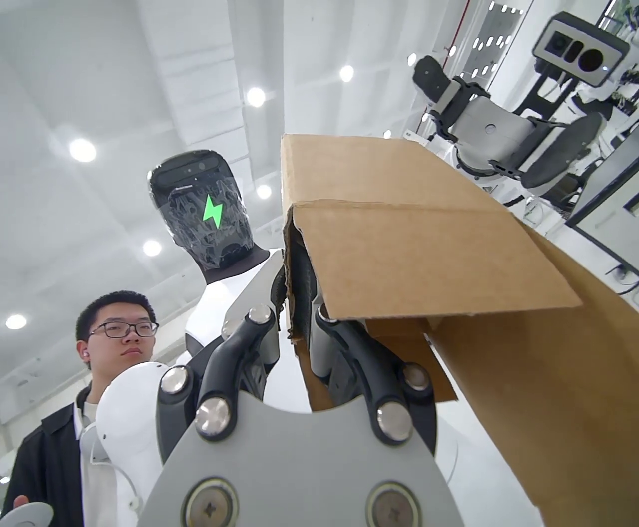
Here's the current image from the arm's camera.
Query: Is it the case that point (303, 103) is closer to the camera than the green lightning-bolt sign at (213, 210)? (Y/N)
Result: N
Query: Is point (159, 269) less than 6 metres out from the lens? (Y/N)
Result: Y
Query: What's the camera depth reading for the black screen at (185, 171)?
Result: 0.41 metres
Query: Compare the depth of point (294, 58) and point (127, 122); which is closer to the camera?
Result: point (127, 122)
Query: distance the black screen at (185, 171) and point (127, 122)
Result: 3.16 metres
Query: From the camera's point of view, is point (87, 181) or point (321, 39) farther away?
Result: point (321, 39)
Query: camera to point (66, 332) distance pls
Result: 3.31 metres
